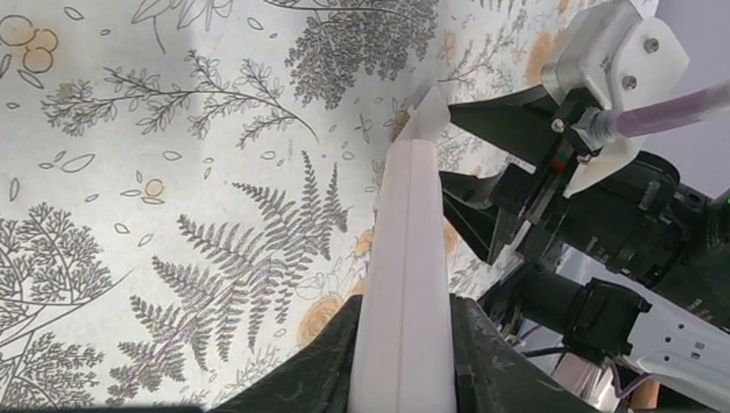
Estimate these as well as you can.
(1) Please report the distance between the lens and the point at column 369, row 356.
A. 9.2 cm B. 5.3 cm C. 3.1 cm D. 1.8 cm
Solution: A. 9.2 cm
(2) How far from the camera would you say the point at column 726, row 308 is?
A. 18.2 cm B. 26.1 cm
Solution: B. 26.1 cm
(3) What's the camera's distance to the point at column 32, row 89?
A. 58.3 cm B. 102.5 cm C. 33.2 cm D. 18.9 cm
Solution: D. 18.9 cm
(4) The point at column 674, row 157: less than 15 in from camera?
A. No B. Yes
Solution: A. No
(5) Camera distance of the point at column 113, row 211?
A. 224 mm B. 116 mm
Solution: A. 224 mm
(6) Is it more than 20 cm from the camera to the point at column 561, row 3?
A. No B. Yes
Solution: B. Yes
